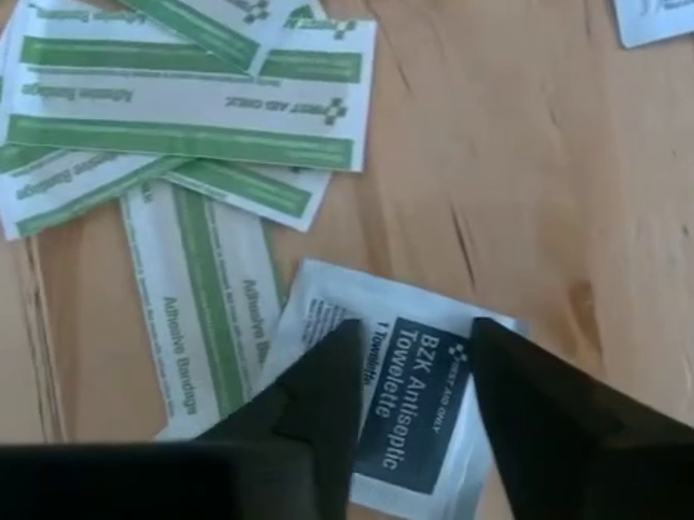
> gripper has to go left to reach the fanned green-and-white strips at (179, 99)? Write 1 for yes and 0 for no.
1
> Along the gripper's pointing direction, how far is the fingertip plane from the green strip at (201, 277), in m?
~0.008 m.
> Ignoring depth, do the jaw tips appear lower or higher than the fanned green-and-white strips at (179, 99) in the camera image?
Lower.
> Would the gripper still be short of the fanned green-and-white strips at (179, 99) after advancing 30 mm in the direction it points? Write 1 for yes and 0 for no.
0
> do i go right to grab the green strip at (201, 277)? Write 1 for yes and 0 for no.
0
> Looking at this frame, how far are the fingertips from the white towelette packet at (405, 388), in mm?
~12 mm.
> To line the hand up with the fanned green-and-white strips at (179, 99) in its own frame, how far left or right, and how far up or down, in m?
Left by 0.056 m and up by 0.051 m.
